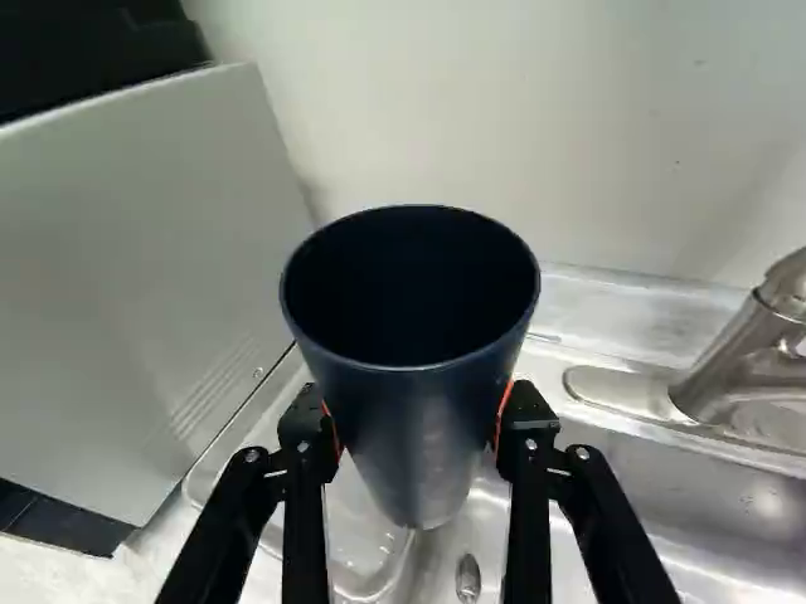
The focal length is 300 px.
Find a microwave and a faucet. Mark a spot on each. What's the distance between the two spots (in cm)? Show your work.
Microwave: at (139, 277), depth ≈ 23.0 cm
Faucet: at (741, 359), depth ≈ 25.0 cm
Offset across the image ≈ 49.7 cm
Depth offset = 25.0 - 23.0 = 2.0 cm
Straight-line distance = √(offset across the image² + depth offset²) = √(49.7² + 2.0²) = 49.7 cm
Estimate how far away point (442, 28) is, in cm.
27.2
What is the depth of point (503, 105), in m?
0.296
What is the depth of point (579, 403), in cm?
35.0
